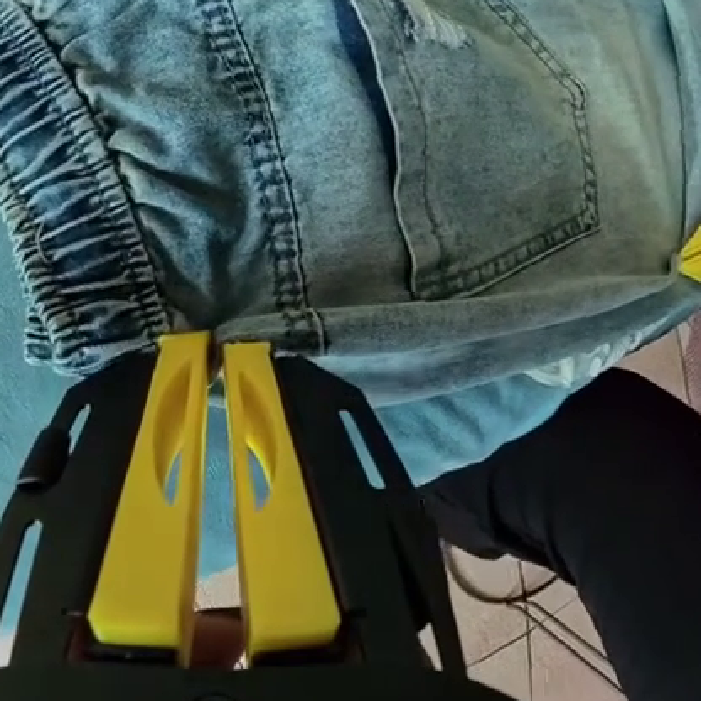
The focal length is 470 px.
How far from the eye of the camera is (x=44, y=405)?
0.731ft

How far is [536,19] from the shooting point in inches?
12.55

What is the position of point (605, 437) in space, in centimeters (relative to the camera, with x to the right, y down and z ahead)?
(21.1, 6.7, 36.3)

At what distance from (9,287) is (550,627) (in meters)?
1.52

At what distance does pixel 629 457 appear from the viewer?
34.0cm

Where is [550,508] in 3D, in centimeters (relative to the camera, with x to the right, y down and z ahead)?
(17.8, 13.0, 38.7)

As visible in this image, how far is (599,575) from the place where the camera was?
0.33 m

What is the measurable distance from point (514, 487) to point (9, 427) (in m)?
0.41

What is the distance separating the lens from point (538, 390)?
13.16 inches

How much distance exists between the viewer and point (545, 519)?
15.43 inches

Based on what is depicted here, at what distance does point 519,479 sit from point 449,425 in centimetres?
15.6

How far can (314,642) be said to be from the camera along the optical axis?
63 mm

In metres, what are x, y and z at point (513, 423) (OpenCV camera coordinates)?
(0.118, 0.050, 0.335)

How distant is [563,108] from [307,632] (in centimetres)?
38.6

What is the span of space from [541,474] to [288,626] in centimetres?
38.4

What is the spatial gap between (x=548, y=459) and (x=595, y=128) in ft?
0.88

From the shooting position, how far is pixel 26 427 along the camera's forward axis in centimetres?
21.9

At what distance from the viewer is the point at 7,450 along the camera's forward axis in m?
0.21
